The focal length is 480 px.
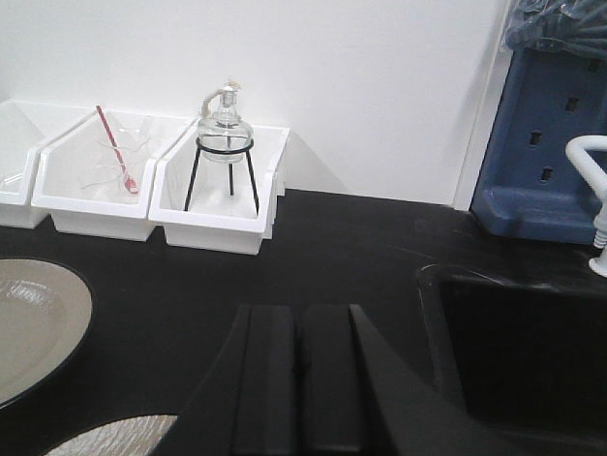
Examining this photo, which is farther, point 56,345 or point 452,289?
point 452,289

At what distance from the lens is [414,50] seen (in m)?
0.717

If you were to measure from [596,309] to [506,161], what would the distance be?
0.815 feet

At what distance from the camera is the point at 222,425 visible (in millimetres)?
74

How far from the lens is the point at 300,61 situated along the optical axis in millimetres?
741

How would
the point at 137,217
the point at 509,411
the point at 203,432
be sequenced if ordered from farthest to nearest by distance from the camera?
the point at 509,411 > the point at 137,217 > the point at 203,432

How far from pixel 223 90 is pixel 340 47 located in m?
0.203

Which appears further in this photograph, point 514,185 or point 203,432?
point 514,185

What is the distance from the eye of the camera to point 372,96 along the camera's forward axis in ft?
2.486

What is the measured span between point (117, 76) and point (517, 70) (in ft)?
2.019

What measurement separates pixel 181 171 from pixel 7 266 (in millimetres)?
254

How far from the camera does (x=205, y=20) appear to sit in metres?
0.722

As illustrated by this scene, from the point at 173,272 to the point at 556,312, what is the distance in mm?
514

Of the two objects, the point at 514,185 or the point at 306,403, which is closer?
the point at 306,403

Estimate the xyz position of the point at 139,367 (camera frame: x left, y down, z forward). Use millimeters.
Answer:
(166, 141, 494)

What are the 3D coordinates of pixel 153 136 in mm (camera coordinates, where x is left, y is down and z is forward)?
(251, -152, 802)

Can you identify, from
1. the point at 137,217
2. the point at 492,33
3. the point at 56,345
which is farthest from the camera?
the point at 492,33

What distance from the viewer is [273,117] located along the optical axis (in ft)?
2.598

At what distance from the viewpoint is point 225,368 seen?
0.091 metres

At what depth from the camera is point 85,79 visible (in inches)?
31.06

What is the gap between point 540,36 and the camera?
1.981ft

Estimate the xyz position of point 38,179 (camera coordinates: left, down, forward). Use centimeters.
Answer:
(35.5, -6.5, 64.6)

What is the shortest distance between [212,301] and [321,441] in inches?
20.61
